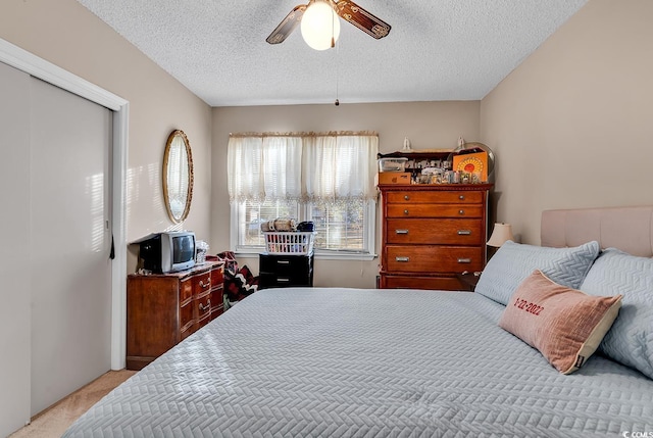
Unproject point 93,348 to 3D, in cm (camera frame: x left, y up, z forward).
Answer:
(175, -97, 245)

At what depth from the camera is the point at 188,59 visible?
2902 mm

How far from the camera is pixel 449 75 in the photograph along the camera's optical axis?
3172mm

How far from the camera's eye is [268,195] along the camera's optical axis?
13.4 feet

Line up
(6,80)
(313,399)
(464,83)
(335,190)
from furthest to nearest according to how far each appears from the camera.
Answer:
(335,190) → (464,83) → (6,80) → (313,399)

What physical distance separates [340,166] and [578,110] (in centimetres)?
235

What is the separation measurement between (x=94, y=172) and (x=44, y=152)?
1.33ft

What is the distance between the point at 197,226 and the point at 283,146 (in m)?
1.40

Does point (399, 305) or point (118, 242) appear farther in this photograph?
point (118, 242)

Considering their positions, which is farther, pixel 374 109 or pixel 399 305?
pixel 374 109

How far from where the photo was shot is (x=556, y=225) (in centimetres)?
219

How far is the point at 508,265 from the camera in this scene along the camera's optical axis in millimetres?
1890

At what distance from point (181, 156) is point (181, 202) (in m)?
0.48

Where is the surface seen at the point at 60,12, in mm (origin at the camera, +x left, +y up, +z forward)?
(1654, 1282, 2035)

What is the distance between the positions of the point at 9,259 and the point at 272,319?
1.49 m

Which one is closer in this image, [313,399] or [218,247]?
[313,399]

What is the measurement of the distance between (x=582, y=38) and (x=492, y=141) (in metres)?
1.49

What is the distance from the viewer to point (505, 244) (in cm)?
216

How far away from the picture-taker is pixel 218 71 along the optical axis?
3141 mm

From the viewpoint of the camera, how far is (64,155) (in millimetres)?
2172

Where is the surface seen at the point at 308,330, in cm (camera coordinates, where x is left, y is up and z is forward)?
(8, -49, 145)

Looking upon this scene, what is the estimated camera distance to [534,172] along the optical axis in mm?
2717

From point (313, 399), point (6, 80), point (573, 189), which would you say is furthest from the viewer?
point (573, 189)
